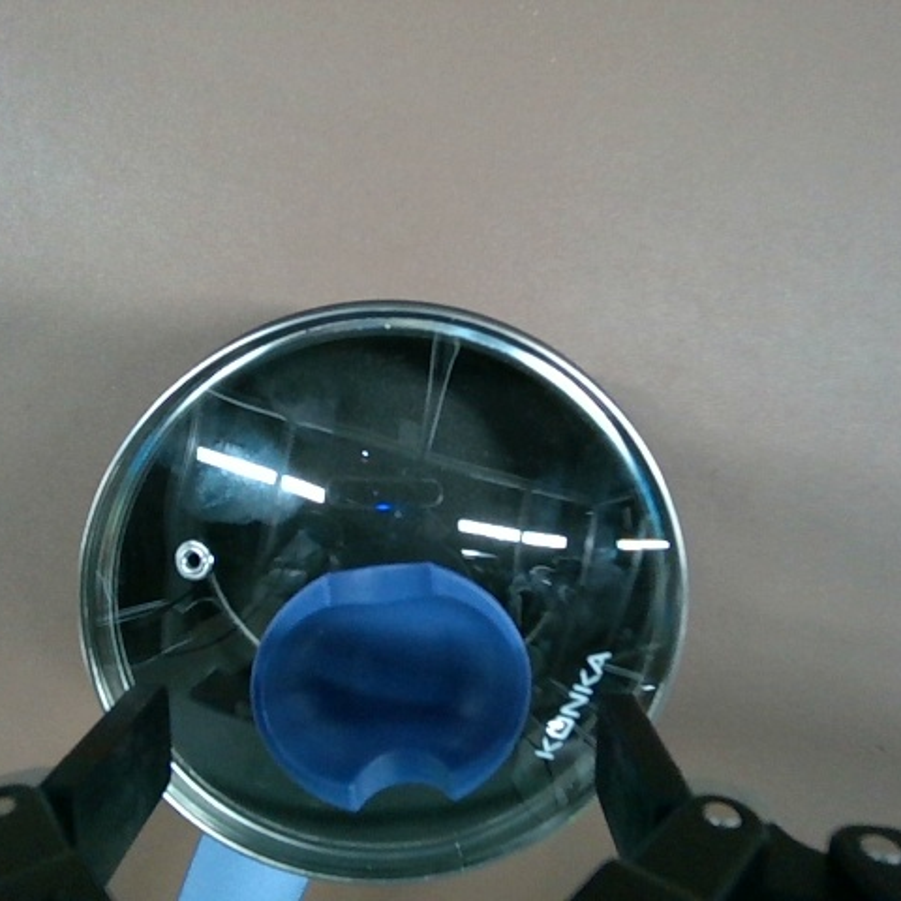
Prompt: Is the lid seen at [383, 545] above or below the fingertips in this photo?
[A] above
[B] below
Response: A

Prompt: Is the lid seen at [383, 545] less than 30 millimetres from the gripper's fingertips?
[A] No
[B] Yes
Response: A

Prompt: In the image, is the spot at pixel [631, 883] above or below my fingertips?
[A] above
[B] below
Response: B

